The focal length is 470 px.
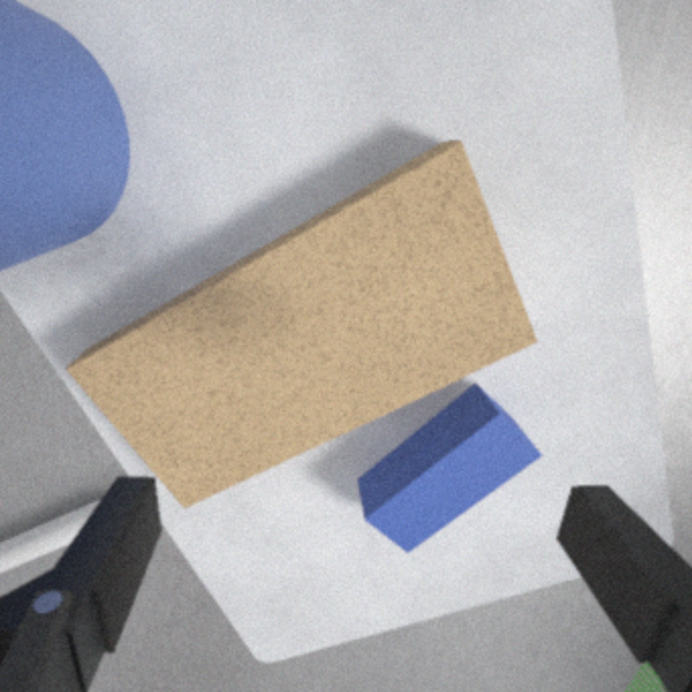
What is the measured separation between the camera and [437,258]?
19.9cm

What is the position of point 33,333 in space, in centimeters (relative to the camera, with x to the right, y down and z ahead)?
(-15.4, -0.6, 21.8)

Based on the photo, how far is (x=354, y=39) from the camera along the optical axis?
0.189 metres

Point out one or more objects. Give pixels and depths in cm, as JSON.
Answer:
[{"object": "box", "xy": [315, 331], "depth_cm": 20.6}, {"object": "block", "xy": [445, 469], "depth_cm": 22.9}, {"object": "marker", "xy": [19, 548], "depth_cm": 24.8}]

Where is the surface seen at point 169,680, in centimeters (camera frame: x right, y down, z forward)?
(-12.9, 24.3, 32.1)

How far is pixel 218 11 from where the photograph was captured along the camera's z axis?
0.181 m

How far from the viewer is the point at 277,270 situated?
7.64 inches

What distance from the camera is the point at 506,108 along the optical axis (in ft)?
0.670

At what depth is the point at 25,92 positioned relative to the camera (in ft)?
0.391

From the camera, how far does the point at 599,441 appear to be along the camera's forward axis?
27.1cm

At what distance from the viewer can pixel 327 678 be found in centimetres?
33.2
